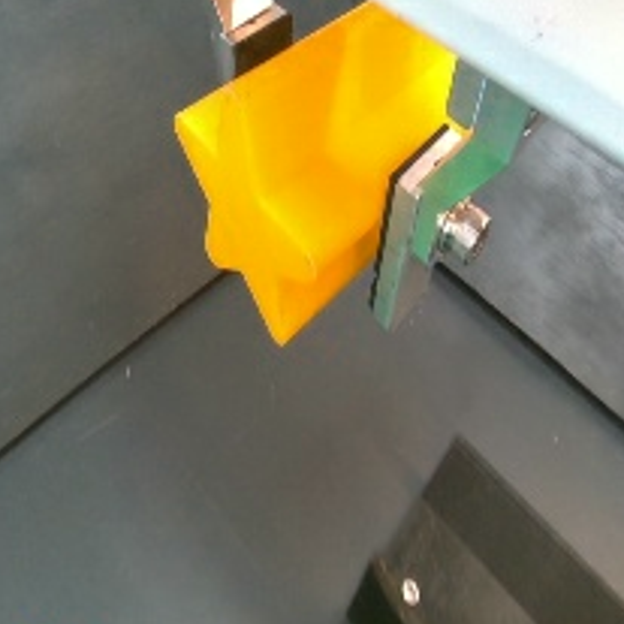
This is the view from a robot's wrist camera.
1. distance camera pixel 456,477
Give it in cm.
30.5
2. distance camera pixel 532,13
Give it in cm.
6.4
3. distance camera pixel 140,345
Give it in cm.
35.8
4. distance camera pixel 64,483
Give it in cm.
30.0
